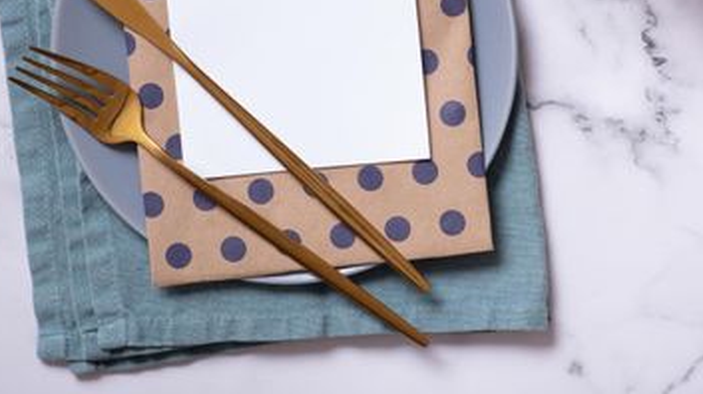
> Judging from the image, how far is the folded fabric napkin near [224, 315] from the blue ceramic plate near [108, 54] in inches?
5 inches.
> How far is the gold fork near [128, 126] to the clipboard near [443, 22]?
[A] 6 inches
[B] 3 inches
[A]
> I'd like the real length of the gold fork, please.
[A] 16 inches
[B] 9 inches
[B]
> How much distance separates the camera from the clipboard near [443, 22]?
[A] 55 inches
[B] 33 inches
[B]
